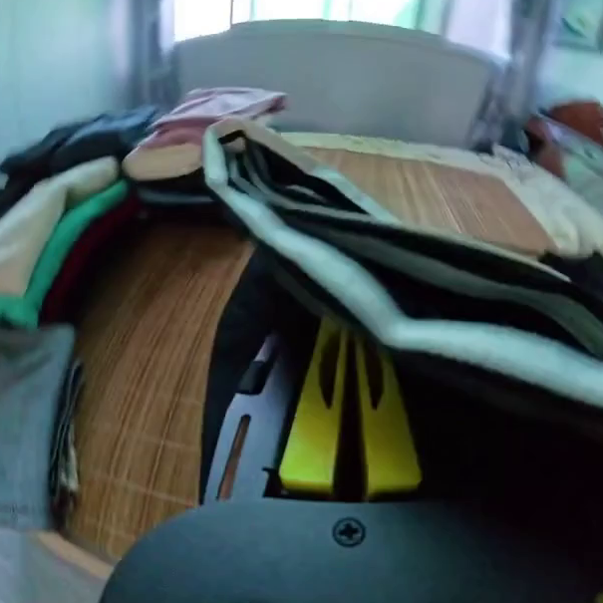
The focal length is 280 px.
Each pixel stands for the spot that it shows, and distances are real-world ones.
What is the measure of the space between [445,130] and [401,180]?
1166 mm

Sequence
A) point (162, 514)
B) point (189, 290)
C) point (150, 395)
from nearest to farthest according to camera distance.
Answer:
point (162, 514) → point (150, 395) → point (189, 290)

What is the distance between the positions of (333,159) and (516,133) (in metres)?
1.451

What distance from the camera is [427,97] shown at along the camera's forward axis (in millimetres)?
1376

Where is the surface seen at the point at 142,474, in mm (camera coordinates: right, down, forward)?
(-203, 203, 277)

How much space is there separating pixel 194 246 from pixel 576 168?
1495 millimetres

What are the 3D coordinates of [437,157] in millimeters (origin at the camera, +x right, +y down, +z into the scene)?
(561, -632, 1032)

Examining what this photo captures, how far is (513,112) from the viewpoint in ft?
4.143

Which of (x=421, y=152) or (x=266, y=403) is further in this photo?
(x=421, y=152)

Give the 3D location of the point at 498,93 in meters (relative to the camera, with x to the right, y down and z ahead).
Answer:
(1.185, -1.374, 1.212)

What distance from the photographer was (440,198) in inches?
29.28

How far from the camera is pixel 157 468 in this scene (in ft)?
0.931

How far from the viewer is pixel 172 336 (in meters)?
0.424

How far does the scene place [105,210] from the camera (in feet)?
1.555

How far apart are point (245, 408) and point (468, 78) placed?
2.130m

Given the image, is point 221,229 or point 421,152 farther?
point 421,152

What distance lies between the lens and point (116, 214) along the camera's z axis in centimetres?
52.0

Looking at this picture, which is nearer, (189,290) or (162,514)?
(162,514)

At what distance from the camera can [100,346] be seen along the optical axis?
1.354 feet

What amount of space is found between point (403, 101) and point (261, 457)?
1958 mm

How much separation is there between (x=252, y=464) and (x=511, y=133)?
2.240 meters

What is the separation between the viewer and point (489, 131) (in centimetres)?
137.5

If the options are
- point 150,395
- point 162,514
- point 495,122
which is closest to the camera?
point 162,514
